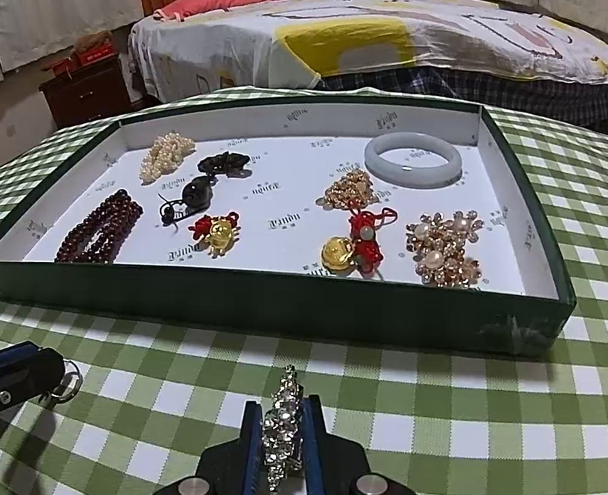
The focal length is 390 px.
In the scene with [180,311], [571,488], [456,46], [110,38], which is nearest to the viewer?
[571,488]

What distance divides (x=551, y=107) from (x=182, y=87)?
1.00 m

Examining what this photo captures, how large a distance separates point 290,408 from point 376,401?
3.6 cm

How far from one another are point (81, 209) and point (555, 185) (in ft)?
1.20

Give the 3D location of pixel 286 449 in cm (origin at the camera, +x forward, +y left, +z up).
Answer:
(10.6, 0.5, -6.1)

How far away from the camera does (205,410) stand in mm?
135

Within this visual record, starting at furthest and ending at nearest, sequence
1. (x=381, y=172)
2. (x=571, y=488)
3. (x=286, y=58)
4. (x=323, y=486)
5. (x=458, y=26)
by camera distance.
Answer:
(x=458, y=26) > (x=286, y=58) > (x=381, y=172) > (x=571, y=488) > (x=323, y=486)

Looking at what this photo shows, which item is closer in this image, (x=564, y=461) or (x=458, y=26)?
(x=564, y=461)

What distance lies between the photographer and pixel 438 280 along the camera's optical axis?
16.9 cm

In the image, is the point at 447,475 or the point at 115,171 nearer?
the point at 447,475

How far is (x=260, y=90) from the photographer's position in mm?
478

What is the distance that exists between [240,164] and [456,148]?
0.17 metres

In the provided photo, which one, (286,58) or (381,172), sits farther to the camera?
(286,58)

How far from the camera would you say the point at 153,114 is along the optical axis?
13.12 inches

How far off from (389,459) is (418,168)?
179 mm

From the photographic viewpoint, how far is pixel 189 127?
33.4cm

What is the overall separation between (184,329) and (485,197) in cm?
19.5

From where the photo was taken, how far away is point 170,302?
16.3 centimetres

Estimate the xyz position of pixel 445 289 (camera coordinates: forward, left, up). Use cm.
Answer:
(12.4, -4.8, -1.3)

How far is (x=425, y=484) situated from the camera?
0.11 meters

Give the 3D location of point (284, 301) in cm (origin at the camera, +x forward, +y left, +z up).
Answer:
(14.6, 0.7, -2.0)

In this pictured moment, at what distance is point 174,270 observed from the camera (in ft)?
0.48

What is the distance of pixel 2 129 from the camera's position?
73.33 inches
